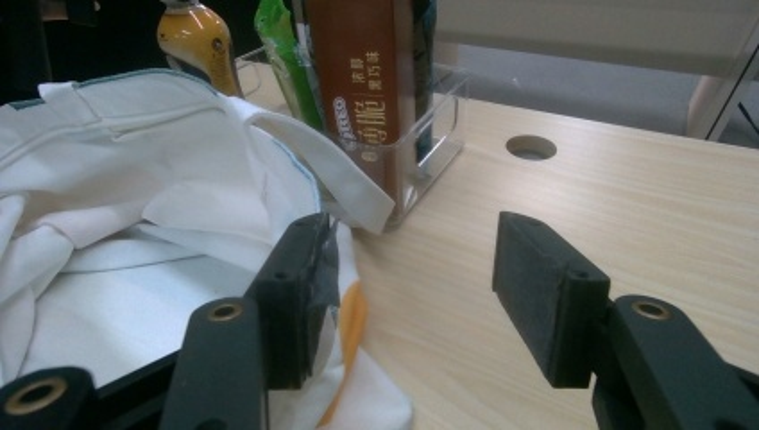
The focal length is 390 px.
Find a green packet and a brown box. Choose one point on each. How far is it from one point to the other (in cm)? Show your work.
Green packet: at (290, 63), depth ~ 26.3 cm
Brown box: at (362, 29), depth ~ 22.7 cm
Gap across the image ~ 5.0 cm
Depth gap = 26.3 - 22.7 = 3.6 cm
Straight-line distance = sqrt(gap across the image**2 + depth gap**2) = sqrt(5.0**2 + 3.6**2) = 6.2 cm
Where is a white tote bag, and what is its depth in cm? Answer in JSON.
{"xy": [160, 187], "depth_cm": 31.8}
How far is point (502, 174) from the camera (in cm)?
36.6
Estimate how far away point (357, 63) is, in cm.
24.2
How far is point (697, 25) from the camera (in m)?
1.158
